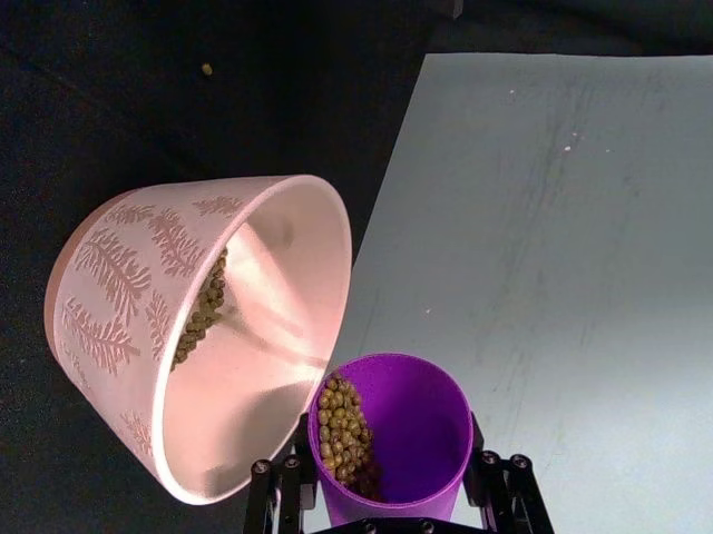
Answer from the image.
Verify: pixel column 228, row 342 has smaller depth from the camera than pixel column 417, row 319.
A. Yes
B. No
A
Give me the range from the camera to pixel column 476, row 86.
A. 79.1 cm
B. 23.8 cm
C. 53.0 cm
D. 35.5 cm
A
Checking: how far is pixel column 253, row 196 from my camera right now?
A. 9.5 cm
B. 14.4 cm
B
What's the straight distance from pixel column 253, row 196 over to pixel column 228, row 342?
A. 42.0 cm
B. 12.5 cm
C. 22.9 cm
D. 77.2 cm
B
